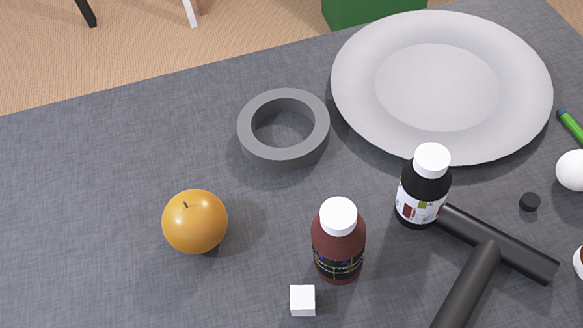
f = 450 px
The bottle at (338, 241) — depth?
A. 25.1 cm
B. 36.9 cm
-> B
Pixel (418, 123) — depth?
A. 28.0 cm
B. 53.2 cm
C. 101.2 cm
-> B
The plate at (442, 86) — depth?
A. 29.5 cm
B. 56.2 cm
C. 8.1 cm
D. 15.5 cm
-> B
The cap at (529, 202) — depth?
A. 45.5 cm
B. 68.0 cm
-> A
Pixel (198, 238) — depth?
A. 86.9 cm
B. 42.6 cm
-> B
